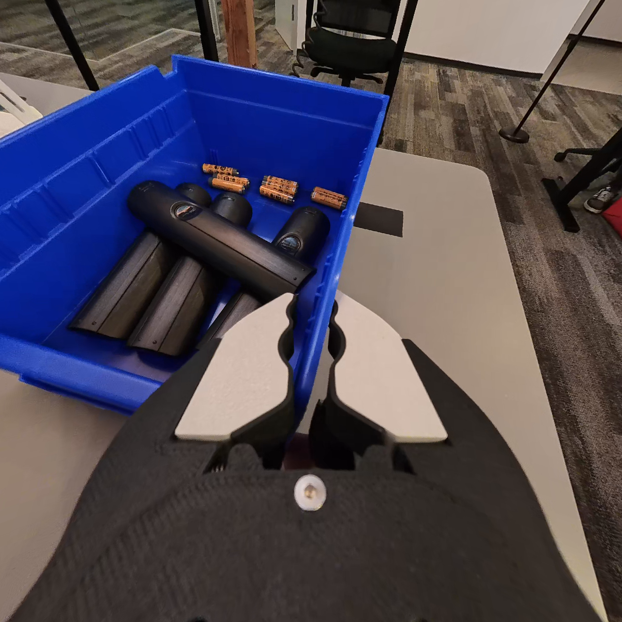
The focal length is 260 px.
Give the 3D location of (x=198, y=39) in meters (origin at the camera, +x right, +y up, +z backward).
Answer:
(-1.296, 3.114, -2.996)

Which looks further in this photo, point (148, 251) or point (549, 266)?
point (549, 266)

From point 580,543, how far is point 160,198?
0.37m

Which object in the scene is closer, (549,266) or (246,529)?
(246,529)

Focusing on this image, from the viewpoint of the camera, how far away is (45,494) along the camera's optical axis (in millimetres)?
146

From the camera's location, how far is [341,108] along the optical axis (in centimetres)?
24.6

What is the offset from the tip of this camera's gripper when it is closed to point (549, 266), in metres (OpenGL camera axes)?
(1.284, 0.229, -1.261)

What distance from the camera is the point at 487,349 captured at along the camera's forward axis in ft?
0.72

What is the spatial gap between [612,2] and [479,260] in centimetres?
530.6

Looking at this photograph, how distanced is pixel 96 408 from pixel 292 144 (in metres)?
0.29

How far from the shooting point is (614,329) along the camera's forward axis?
1.21 m

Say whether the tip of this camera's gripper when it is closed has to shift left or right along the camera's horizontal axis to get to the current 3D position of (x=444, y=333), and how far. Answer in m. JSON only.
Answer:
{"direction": "right", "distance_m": 0.115}

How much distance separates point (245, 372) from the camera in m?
0.08

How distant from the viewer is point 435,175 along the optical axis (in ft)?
1.20

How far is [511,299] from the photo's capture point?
25.2cm

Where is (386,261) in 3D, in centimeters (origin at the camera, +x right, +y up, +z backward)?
(7.7, 5.1, -26.7)

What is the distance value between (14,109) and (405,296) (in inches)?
17.77

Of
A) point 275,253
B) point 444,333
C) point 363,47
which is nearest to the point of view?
point 275,253

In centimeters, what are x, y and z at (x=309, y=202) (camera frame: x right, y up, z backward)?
(-0.2, 12.7, -30.4)

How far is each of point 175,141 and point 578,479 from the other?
139.3 centimetres

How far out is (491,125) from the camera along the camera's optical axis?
7.711 ft

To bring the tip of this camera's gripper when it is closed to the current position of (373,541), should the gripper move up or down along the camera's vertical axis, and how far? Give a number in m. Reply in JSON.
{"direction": "down", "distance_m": 0.047}

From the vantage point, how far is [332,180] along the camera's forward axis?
0.30m

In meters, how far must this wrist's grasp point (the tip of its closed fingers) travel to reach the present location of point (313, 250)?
0.11

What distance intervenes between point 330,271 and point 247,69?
25.0 centimetres

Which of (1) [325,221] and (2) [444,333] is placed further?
(1) [325,221]

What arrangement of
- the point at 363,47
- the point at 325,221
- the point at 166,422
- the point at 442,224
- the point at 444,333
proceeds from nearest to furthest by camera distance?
the point at 166,422
the point at 444,333
the point at 325,221
the point at 442,224
the point at 363,47
